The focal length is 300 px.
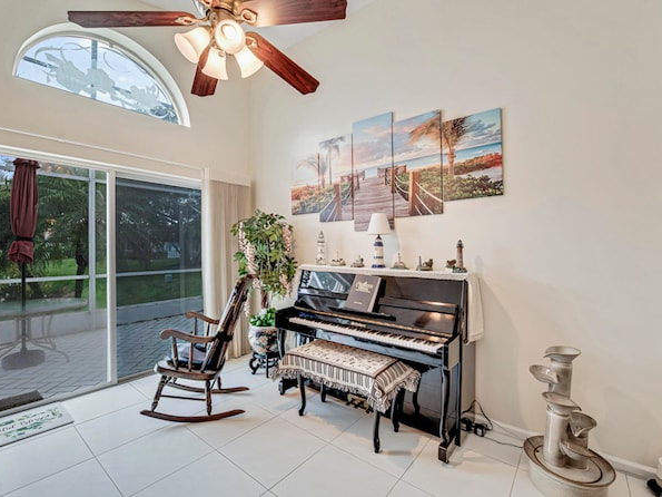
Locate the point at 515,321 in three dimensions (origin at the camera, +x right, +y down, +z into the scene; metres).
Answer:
(1.35, 0.53, 2.20)

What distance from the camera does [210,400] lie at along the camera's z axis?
7.87 feet

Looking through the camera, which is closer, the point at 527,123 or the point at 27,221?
the point at 527,123

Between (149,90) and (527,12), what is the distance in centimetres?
350

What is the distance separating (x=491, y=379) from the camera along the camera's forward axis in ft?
7.59

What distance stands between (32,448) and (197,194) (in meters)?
2.59

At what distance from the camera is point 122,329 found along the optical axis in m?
3.14

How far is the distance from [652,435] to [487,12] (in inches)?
118

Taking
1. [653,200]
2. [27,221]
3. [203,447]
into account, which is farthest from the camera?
[27,221]

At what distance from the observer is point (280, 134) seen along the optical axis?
3.66 metres

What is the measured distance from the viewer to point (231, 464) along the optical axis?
193 centimetres

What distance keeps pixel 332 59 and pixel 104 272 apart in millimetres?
3138

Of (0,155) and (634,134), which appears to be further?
(0,155)

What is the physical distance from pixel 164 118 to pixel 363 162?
227 cm

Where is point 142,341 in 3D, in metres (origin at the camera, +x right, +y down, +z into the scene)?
(-2.07, 1.02, 3.33)

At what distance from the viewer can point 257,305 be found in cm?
403

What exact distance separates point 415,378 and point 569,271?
1257mm

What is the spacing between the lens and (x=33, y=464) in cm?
192

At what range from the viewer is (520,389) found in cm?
219

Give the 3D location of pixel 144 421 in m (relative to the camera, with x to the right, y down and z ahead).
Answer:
(-1.47, 1.36, 2.38)

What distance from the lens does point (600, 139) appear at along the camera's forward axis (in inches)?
74.3

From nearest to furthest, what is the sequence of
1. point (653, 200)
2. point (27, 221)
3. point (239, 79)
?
point (653, 200) < point (27, 221) < point (239, 79)

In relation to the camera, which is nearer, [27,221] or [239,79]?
[27,221]
